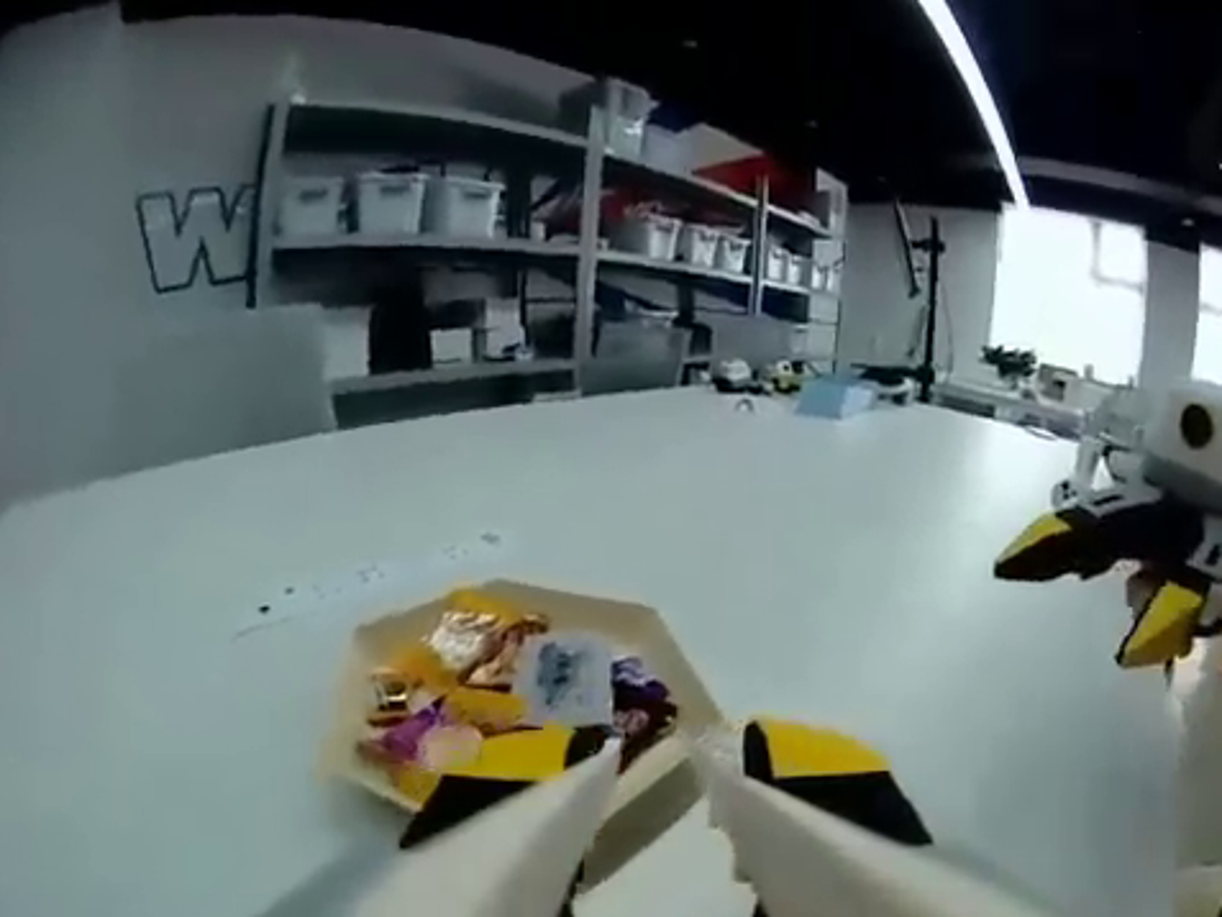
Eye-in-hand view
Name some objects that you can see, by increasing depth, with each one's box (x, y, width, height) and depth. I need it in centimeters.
wrapped candy: [515, 630, 97, 97]; 26.8 cm
wrapped candy: [461, 615, 87, 74]; 27.9 cm
light blue box: [797, 377, 79, 43]; 124.5 cm
white storage bin: [277, 177, 66, 61]; 147.3 cm
metal shelving unit: [248, 100, 590, 305]; 150.5 cm
white storage bin: [356, 172, 69, 64]; 163.6 cm
white storage bin: [423, 177, 82, 61]; 181.0 cm
white storage bin: [558, 79, 98, 80]; 226.6 cm
gray chair: [579, 323, 110, 74]; 241.2 cm
white storage bin: [612, 213, 69, 48]; 274.6 cm
white storage bin: [676, 223, 46, 46]; 292.7 cm
green potted plant: [981, 346, 57, 43]; 307.6 cm
white storage bin: [717, 233, 34, 41]; 321.2 cm

